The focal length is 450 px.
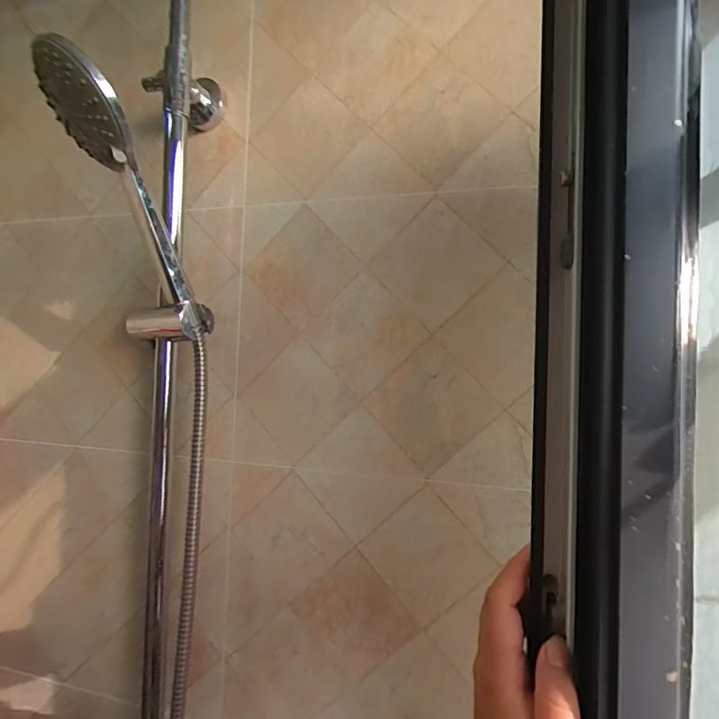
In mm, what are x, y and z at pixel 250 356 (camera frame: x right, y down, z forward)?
(-126, -3, 522)

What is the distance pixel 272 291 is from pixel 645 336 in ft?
1.241

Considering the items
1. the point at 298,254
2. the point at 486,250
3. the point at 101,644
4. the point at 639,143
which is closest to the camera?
the point at 639,143

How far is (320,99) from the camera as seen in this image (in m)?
0.510

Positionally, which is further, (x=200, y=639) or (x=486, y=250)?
(x=200, y=639)

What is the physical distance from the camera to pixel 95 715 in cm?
55.5

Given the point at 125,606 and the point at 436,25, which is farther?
the point at 125,606

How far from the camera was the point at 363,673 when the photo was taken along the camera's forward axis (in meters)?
0.473

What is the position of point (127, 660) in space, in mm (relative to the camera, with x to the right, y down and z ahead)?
(-281, 365, 552)

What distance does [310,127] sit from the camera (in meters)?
0.512

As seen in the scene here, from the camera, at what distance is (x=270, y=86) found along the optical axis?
524 millimetres

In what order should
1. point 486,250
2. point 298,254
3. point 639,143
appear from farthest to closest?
point 298,254 → point 486,250 → point 639,143

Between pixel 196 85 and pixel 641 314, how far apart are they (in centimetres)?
51.6

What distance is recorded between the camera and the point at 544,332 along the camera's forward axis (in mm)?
296

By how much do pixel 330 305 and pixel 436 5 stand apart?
13.20 inches

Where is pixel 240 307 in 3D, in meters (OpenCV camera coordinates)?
(-0.139, -0.060, 0.528)

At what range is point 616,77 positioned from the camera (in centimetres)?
24.7

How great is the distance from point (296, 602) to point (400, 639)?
0.117 meters

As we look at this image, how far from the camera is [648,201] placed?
23.9 cm

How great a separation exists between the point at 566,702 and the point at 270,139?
0.562 meters

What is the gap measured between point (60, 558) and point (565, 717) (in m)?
0.590

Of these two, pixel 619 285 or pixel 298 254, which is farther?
pixel 298 254

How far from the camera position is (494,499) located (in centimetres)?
45.0
